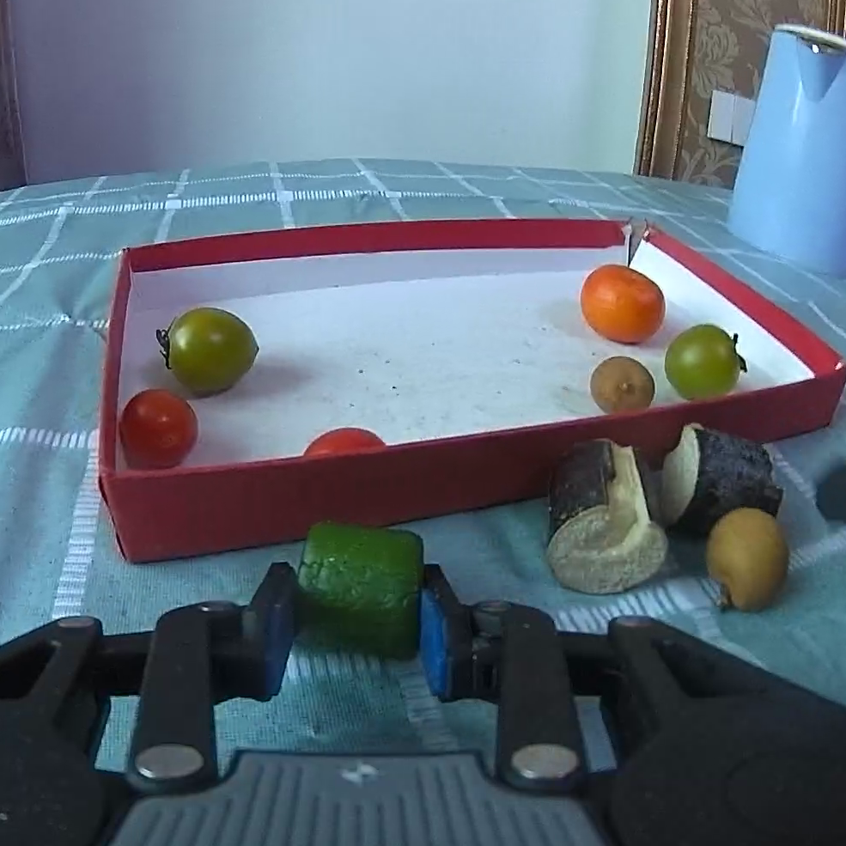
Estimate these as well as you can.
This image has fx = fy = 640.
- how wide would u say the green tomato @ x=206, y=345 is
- 3.3 centimetres
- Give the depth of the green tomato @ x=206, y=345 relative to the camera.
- 23.5 centimetres
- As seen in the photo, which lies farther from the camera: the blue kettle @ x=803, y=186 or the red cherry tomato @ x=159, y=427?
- The blue kettle
